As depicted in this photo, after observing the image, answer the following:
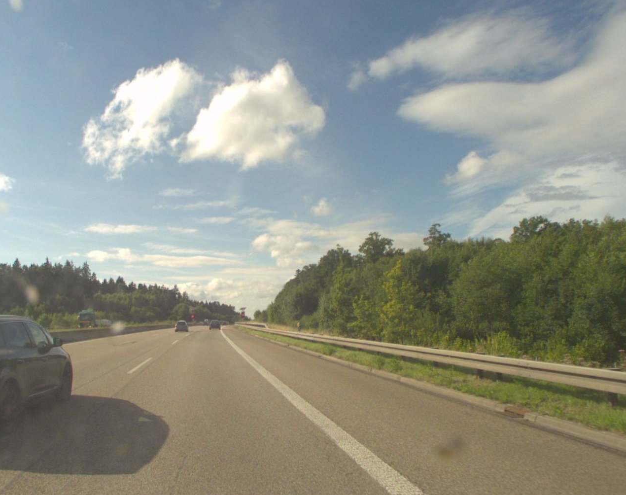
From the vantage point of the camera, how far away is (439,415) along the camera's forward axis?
7741mm

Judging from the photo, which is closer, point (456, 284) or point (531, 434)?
point (531, 434)

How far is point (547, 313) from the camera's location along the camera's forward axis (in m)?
47.8

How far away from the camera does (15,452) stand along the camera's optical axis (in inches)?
179

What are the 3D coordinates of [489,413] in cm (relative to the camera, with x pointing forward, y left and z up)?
(808, -265, -260)

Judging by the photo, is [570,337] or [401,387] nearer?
[401,387]

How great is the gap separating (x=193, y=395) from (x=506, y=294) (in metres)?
46.2

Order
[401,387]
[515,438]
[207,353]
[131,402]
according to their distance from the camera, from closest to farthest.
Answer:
[515,438]
[131,402]
[401,387]
[207,353]

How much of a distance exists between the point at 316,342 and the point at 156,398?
17.5m

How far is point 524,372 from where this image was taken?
9238 millimetres

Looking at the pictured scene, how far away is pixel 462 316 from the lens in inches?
1976

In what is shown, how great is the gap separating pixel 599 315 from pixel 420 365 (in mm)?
34519

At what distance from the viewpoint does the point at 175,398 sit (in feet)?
28.4

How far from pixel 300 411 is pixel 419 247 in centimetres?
6467

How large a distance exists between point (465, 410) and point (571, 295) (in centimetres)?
4280

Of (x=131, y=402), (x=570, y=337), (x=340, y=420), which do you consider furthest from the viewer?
(x=570, y=337)

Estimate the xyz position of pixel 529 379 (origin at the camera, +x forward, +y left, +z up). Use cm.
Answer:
(1035, -403, -260)

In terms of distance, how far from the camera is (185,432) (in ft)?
19.5

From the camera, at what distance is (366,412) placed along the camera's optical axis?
308 inches

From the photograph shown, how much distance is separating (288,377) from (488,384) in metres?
4.42

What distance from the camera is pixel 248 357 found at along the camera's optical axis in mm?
18386

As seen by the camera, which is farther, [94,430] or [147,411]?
[147,411]

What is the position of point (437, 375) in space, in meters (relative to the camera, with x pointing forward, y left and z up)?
(11.70, -2.72, -2.94)
